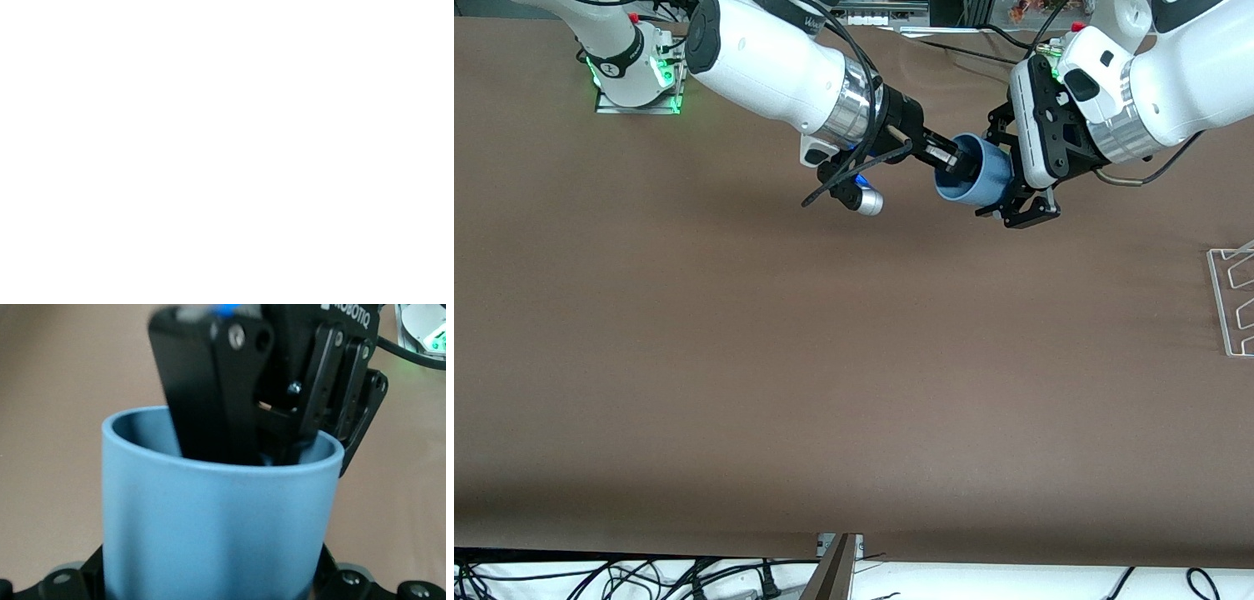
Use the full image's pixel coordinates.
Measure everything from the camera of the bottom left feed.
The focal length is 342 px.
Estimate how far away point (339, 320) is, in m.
0.131
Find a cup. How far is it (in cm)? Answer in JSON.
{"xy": [218, 535], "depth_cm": 8.3}
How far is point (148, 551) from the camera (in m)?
0.086
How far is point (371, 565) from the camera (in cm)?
60.5
